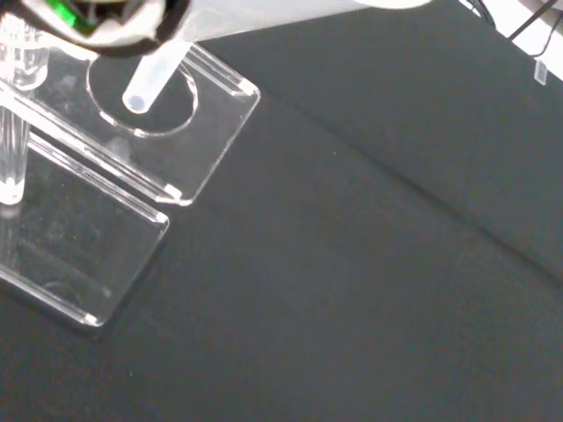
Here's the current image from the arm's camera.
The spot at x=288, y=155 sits 19.5 in from the camera.
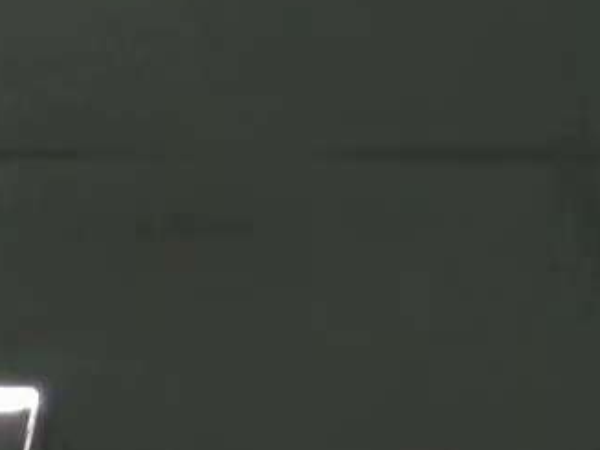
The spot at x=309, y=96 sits 24.3 in from the camera.
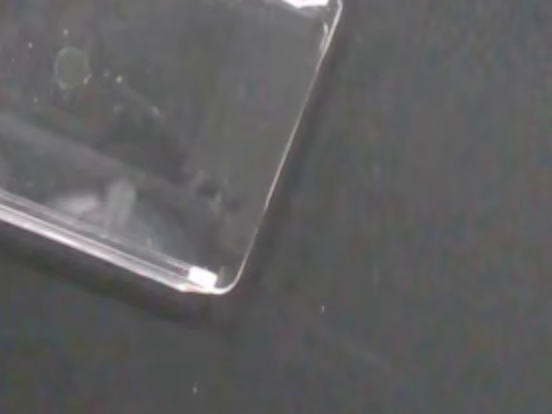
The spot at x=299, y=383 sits 12.2 in from the camera.
